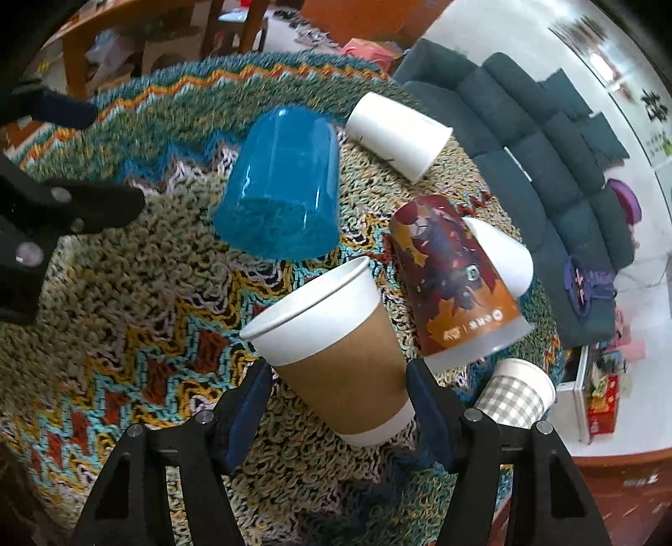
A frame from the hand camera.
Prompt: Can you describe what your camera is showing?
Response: My gripper is reaching toward a group of assorted cups lying on a multicolored woven cloth, with a living room visible behind them.

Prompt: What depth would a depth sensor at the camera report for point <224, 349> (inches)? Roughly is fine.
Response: 5 in

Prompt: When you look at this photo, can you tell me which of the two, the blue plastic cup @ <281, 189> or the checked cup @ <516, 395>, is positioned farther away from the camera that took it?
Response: the checked cup

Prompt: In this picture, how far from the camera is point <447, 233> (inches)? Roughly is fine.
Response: 6 in

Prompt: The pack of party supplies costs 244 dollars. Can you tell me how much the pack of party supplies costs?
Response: The pack of party supplies costs 244 dollars.

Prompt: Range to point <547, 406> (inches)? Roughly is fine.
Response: 6 in

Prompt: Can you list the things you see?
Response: I see several cups, a colorful woven cloth, black gripper fingers, a dark sofa with cushions, and some wooden furniture.

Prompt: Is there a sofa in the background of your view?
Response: Yes, there is.

